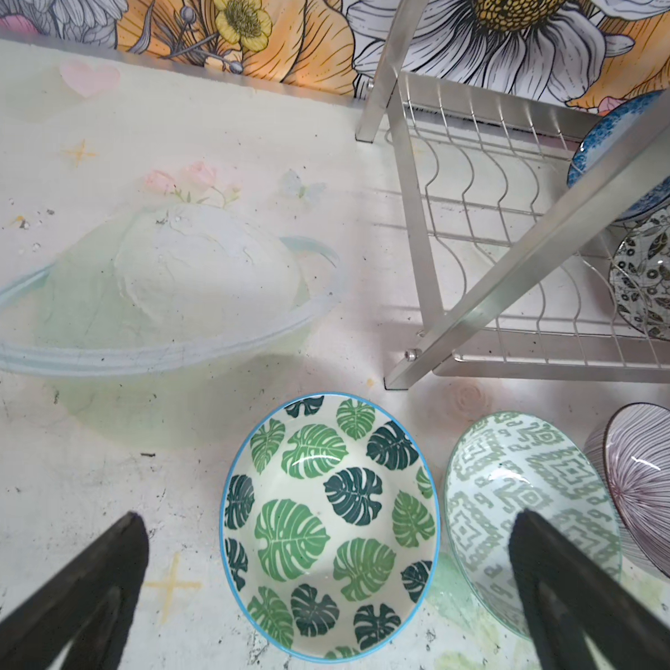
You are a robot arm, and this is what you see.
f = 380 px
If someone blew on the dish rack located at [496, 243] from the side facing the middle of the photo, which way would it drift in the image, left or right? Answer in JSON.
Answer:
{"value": "right"}
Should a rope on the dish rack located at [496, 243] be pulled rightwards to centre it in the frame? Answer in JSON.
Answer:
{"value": "no"}
